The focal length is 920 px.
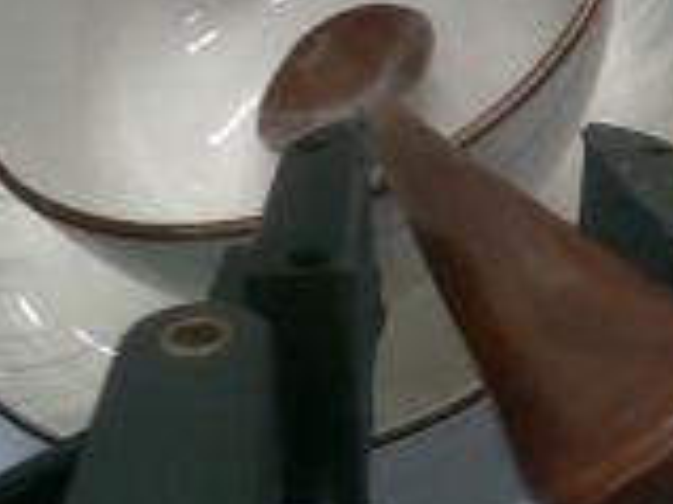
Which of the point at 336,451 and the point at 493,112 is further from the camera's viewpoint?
the point at 493,112

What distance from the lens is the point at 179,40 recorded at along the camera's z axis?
0.698 ft

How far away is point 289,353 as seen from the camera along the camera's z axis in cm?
8.4

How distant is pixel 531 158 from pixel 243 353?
0.08 meters

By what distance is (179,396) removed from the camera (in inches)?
2.85

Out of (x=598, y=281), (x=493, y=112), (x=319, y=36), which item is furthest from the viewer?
(x=319, y=36)

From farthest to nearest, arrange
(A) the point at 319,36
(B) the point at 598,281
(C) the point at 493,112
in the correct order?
(A) the point at 319,36 → (C) the point at 493,112 → (B) the point at 598,281

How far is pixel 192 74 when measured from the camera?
214mm

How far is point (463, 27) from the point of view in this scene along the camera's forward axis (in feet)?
0.63

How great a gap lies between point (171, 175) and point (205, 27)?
0.04m

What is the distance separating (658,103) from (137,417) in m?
0.14

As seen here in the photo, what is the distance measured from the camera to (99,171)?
0.636ft

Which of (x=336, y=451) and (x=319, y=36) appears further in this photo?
(x=319, y=36)

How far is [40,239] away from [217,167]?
0.143 ft

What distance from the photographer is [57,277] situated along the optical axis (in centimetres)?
21.0

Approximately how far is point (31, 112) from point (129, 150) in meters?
0.03

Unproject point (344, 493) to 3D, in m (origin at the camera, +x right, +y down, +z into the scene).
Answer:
(0.001, 0.022, 0.085)

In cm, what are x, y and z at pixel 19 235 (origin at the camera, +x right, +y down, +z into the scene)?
(-7.1, -0.4, 21.4)

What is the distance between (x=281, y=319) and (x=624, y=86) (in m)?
0.14

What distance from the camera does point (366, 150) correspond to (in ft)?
0.38

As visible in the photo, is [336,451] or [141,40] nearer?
[336,451]

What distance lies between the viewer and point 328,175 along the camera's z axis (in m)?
0.10

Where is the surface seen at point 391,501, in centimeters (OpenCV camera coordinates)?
(1.1, 4.8, 17.8)
